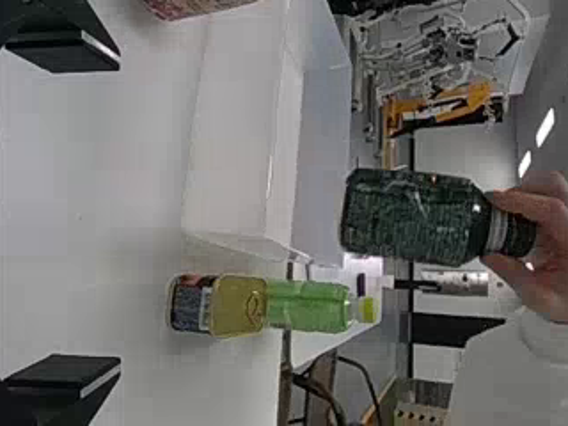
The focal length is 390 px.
which one closer to camera, the yellow cap at pixel (366, 309) or the surface at (439, 71)? Answer in a sentence.

Of the surface at (439, 71) and the yellow cap at pixel (366, 309), the one nearer the lens is the yellow cap at pixel (366, 309).

Find the distance between the surface at (432, 84) and the camera. Use a full sentence.

The distance between the camera and the surface at (432, 84) comes out to 15.0 feet.

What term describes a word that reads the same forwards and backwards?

Such a word is called a palindrome.

Need to know if the surface at (497, 306) is further from the camera than the surface at (481, 102).

Yep.

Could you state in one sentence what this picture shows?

The picture shows a sideways view of a white table with a bin, a tin and a green bottle, beside which a hand is holding a dark bottle.

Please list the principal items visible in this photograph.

Dark bottle, hand, green bottle, metal tin, white bin

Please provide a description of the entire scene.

A hand holds a dark bottle near an open white bin on a white table, and the view appears turned on its side. A metal tin and a green bottle are also on the table, while two black gripper fingers are visible at the edge of the photograph. The background contains assorted equipment, including a yellow-orange machine.

From the camera's point of view, is the surface at (242, 54) or the surface at (36, 87) farther away? Answer in a sentence.

Of the surface at (36, 87) and the surface at (242, 54), the one sitting further away is the surface at (242, 54).

